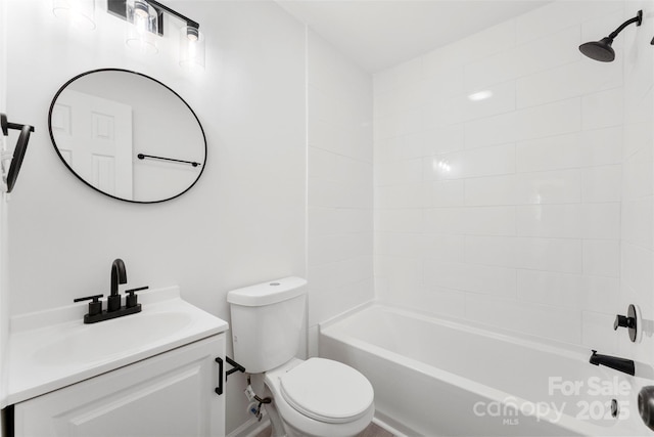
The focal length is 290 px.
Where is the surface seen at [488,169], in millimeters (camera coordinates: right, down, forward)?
(1123, -340, 2000)

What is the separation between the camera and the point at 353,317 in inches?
89.2

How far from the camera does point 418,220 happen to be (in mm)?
2336

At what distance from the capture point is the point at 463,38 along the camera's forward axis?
2.11 meters

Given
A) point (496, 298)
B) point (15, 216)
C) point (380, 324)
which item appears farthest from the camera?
point (380, 324)

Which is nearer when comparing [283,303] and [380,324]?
[283,303]

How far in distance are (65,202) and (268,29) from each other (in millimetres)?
1436

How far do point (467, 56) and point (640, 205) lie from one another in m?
1.46

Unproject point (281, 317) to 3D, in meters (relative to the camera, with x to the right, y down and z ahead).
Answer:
(-0.24, 0.53, 1.55)

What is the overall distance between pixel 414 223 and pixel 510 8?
5.03 feet

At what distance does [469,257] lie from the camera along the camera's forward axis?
2.09 metres

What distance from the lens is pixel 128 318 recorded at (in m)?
1.11

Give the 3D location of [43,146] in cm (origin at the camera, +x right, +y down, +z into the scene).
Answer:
(-101, -25, 102)

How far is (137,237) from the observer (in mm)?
1235

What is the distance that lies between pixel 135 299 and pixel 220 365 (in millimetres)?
455

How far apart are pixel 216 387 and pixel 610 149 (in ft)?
7.44

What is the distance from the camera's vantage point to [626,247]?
1442mm

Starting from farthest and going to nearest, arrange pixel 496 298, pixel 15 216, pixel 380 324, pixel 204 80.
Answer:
pixel 380 324 > pixel 496 298 > pixel 204 80 > pixel 15 216

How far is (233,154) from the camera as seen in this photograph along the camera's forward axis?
5.20 ft

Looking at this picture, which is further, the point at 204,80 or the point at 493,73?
the point at 493,73

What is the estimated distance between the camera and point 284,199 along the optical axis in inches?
73.0

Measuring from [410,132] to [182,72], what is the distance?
1.71 meters

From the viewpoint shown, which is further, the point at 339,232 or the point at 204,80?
the point at 339,232
